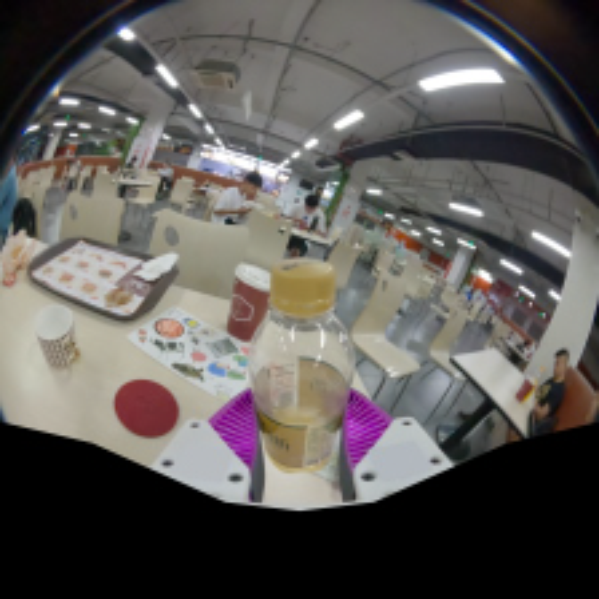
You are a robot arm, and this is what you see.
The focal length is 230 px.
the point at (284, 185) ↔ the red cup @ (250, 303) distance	8.103 m
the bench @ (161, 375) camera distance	0.276 m
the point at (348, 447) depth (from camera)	0.079 m
